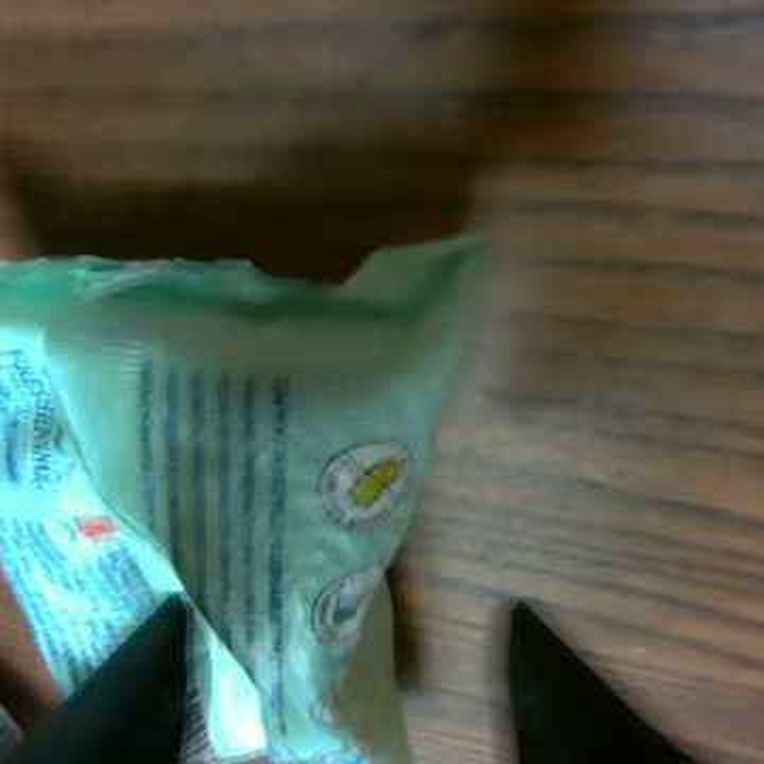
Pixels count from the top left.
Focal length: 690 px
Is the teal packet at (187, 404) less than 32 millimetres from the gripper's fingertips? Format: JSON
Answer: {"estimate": false}
